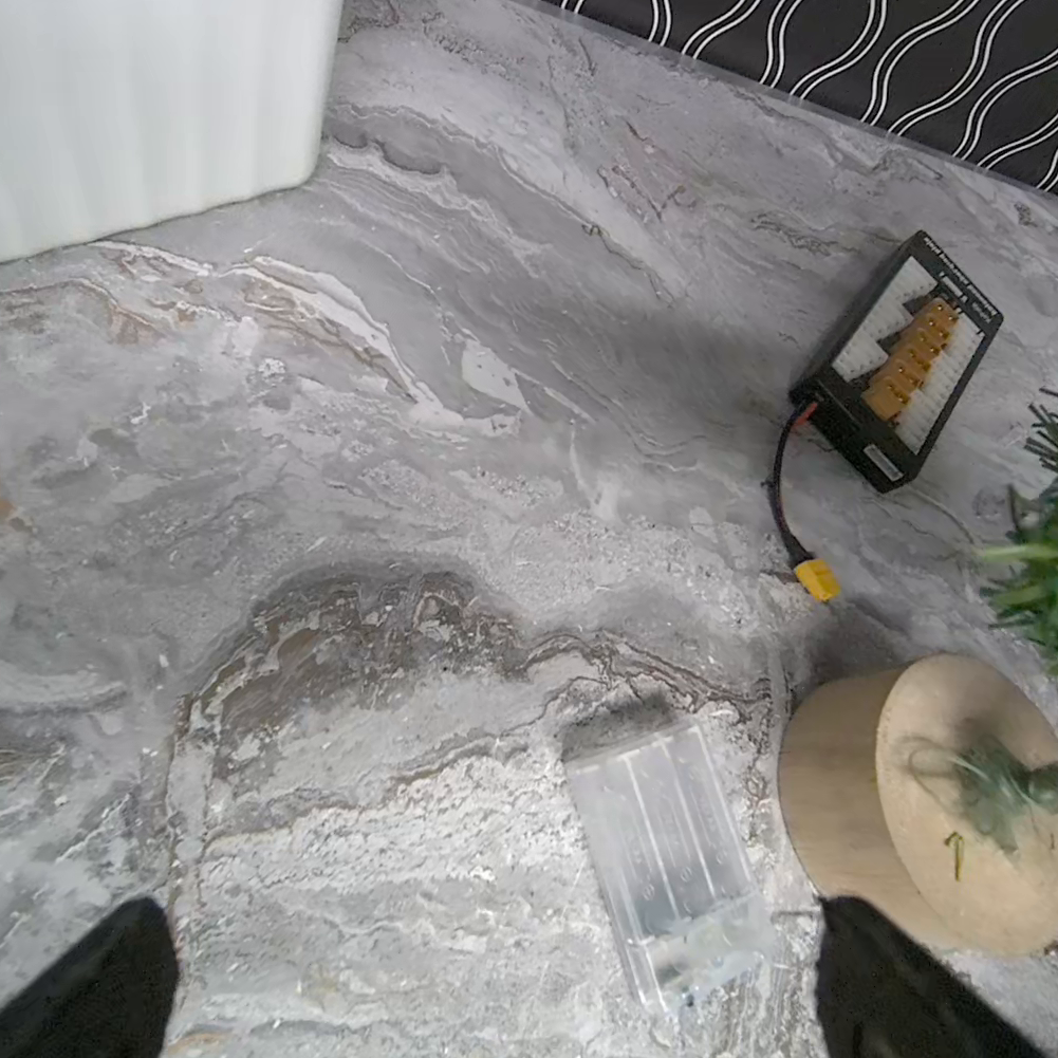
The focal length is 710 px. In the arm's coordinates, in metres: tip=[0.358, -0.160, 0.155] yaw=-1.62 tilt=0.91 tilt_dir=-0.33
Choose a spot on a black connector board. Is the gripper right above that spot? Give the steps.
Black connector board: pixel (885, 446)
Spot straight below the gripper: (344, 900)
Error right in the picture ≈ 0.235 m
Error up in the picture ≈ 0.181 m
Picture right, in the arm's axes = (cos(yaw), sin(yaw)) = (cos(-1.62), sin(-1.62)) = (-0.049, -0.999)
Picture up, in the arm's axes = (-sin(yaw), cos(yaw)) = (0.999, -0.049)
Move = error right × picture right + error up × picture up = 0.235 × (-0.049, -0.999) + 0.181 × (0.999, -0.049) = (0.169, -0.244) m
Target = tip + move = (0.358, -0.160) + (0.169, -0.244) = (0.527, -0.404) m
Length of the move = √(0.169² + (-0.244)²) = 0.297 m
Lined up (within 0.02 m)? 0.297 ≥ 0.02, so no
